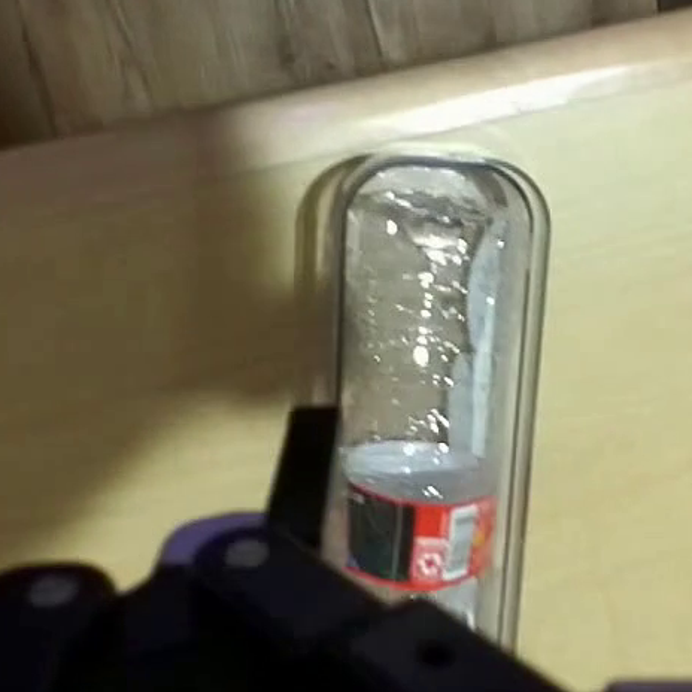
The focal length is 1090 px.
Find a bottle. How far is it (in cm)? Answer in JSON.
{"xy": [440, 290], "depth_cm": 40.6}
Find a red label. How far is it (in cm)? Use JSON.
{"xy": [419, 543], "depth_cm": 41.0}
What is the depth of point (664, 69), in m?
0.455
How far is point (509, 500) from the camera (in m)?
0.433
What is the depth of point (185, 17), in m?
1.300
